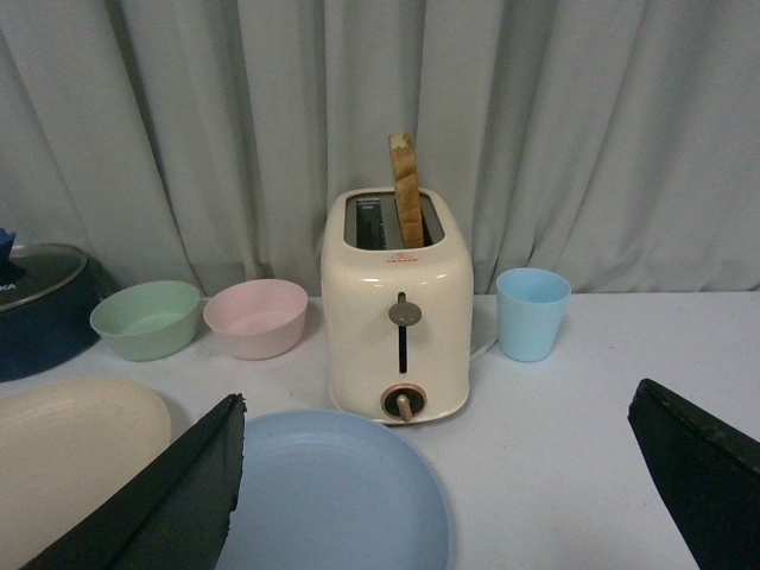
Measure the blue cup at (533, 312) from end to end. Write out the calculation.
Real size ≈ 10.1 cm
Edges: (533, 268), (533, 361)
Size in pixels = 361 − 268 = 93 px
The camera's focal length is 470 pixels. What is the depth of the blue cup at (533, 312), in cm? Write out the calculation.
Depth = focal length × real size ÷ size in pixels = 470 × 10.1 ÷ 93 = 51.0 cm
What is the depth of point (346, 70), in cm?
45.6
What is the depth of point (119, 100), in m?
0.481
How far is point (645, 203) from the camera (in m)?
0.543
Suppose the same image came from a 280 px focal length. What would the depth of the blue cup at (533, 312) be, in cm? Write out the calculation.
Depth = focal length × real size ÷ size in pixels = 280 × 10.1 ÷ 93 = 30.4 cm
